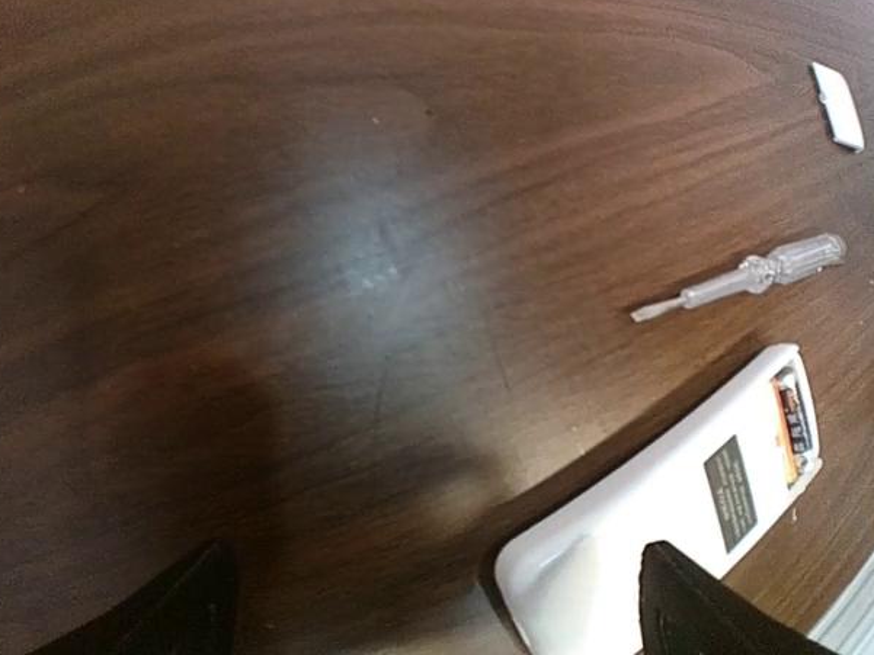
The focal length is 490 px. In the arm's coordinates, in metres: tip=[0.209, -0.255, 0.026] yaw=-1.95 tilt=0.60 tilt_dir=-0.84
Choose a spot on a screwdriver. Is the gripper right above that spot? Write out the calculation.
Screwdriver: at (796, 262)
Going straight down, the gripper lands at: (411, 540)
Gap right in the image ≈ 0.148 m
Gap up in the image ≈ 0.083 m
Image right, in the arm's axes = (cos(yaw), sin(yaw)) = (cos(-1.95), sin(-1.95)) = (-0.370, -0.929)
Image up, in the arm's axes = (-sin(yaw), cos(yaw)) = (0.929, -0.370)
Move = gap right × image right + gap up × image up = 0.148 × (-0.370, -0.929) + 0.083 × (0.929, -0.370) = (0.022, -0.168) m
Goal = tip + move = (0.209, -0.255) + (0.022, -0.168) = (0.231, -0.423) m
Length of the move = √(0.022² + (-0.168)²) = 0.169 m
Lined up (within 0.02 m)? 0.169 ≥ 0.02, so no
